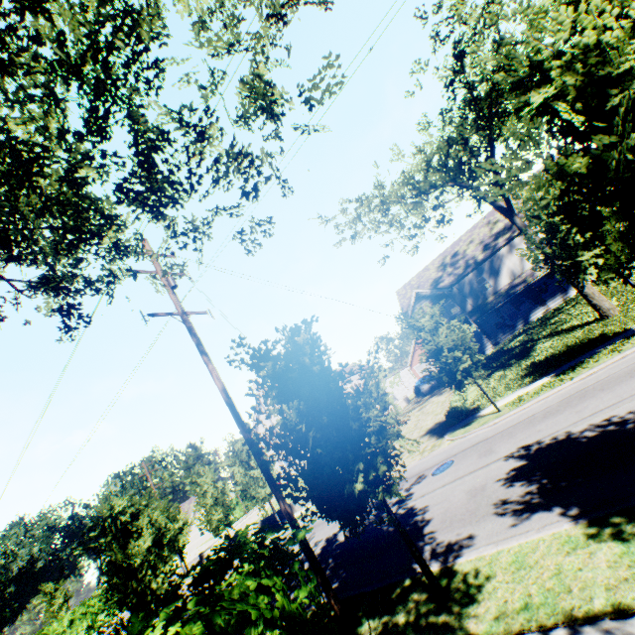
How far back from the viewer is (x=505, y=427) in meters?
12.8

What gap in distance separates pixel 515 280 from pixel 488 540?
1061 inches

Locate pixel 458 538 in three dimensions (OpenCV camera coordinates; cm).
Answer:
(343, 536, 771)

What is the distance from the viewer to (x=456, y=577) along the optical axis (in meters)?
6.26

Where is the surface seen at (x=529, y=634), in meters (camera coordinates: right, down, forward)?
(2.89, 4.32, 4.33)

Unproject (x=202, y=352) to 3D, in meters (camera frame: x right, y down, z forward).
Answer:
(-3.34, 1.03, 9.25)

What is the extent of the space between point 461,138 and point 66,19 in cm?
1944

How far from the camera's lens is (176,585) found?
4.27 m

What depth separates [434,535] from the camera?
857cm

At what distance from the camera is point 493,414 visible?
15156 millimetres

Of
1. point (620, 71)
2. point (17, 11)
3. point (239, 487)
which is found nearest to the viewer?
point (17, 11)

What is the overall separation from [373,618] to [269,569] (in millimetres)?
5139

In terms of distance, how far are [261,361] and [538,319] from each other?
91.0ft

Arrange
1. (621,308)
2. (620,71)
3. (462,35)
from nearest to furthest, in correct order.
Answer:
(620,71) < (462,35) < (621,308)

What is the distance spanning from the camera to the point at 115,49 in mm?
3281

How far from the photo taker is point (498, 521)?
7324mm

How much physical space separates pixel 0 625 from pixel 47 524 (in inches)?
735

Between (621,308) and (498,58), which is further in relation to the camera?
(621,308)

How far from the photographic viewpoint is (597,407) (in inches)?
369

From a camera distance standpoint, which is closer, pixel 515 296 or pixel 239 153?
pixel 239 153

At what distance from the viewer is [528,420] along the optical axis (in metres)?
12.0

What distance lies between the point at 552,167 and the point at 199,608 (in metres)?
6.24

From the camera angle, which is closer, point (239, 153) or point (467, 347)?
point (239, 153)
